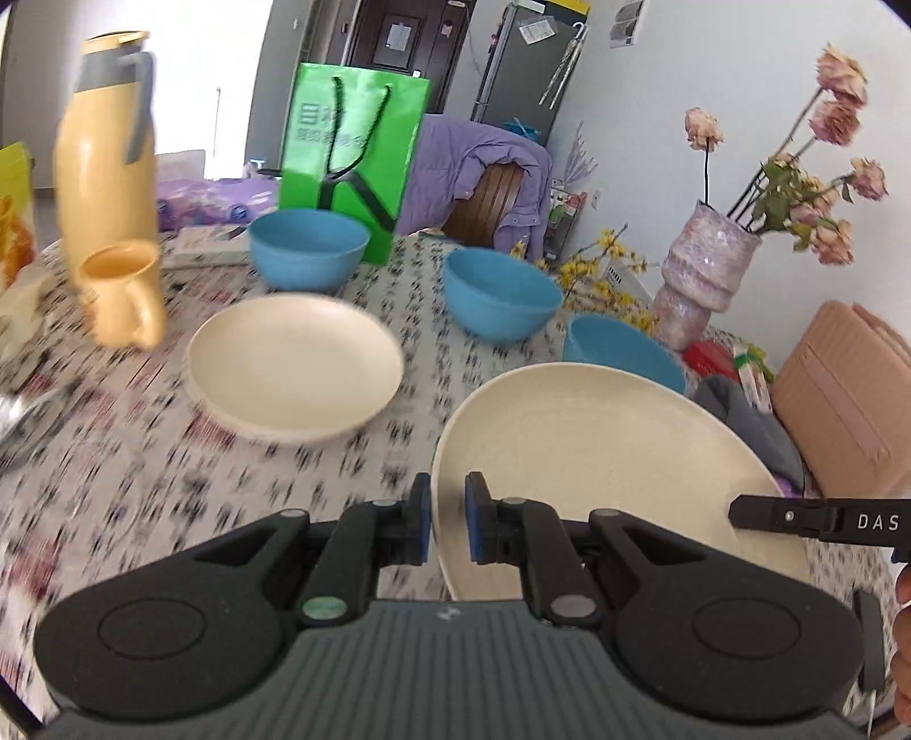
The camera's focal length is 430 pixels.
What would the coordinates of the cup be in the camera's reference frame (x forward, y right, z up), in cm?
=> (30.6, -29.7, 6.7)
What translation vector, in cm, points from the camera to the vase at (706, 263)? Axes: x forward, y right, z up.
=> (54.1, 38.5, 17.5)
